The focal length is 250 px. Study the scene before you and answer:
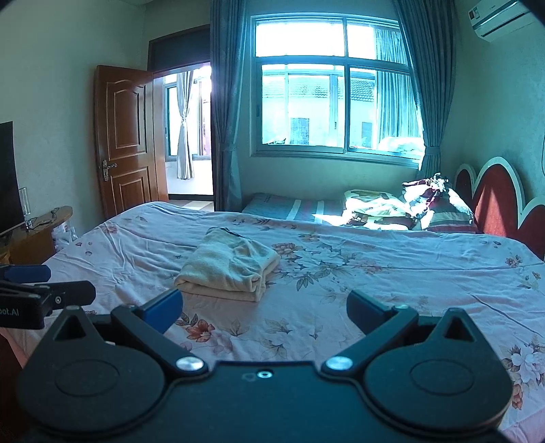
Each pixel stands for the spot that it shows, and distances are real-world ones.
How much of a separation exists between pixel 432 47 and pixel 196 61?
2319mm

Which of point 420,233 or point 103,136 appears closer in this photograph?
point 420,233

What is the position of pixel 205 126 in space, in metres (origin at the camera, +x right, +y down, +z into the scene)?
(-1.037, -1.784, 3.934)

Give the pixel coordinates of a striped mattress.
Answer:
(293, 206)

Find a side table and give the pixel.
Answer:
(38, 231)

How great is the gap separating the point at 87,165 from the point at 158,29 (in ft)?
5.74

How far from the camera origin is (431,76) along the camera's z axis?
1602mm

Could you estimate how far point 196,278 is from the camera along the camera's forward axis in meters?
0.55

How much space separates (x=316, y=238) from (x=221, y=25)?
7.373ft

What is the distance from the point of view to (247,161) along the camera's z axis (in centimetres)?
236.8

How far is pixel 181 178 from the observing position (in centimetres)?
409.2

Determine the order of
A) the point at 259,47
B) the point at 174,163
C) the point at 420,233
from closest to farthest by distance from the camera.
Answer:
the point at 420,233 < the point at 259,47 < the point at 174,163

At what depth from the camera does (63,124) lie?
149.9 cm

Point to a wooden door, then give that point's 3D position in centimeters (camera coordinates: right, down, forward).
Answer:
(125, 139), at (-142.4, -92.8, 213.8)

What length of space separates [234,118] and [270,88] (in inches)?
19.66

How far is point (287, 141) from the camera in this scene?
2.40m

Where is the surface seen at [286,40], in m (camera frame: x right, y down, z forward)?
(0.192, -1.873, 1.961)

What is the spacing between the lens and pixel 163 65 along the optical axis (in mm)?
2184

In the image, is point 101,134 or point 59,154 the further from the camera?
point 101,134

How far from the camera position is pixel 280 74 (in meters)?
2.13
